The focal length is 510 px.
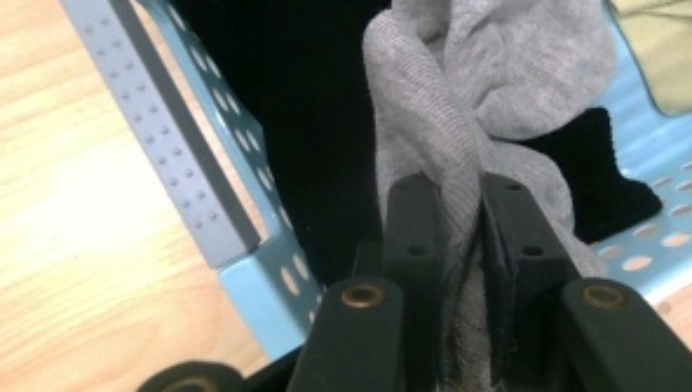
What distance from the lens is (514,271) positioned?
74 mm

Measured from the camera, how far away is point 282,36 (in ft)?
0.631

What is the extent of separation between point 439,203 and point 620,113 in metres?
0.155

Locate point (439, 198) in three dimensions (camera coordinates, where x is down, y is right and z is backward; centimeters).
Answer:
(0.0, 1.9, -10.0)

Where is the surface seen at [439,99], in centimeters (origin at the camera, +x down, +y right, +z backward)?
(-2.0, 2.0, -10.5)

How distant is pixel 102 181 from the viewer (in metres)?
0.212

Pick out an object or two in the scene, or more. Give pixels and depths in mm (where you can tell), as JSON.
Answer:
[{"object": "black sock", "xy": [296, 43], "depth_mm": 194}, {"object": "grey sock", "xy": [484, 52]}]

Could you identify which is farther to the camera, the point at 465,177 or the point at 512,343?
the point at 465,177

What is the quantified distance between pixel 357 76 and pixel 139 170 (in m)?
0.094

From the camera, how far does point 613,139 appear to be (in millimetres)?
210

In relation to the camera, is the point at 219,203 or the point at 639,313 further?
the point at 219,203

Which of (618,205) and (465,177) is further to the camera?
(618,205)

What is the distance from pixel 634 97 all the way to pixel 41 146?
0.245 m

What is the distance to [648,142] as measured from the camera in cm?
21.0

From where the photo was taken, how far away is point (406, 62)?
4.21 inches

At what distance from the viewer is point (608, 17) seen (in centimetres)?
20.6

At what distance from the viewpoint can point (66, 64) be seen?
20.9 centimetres

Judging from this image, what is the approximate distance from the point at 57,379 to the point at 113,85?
0.476 ft
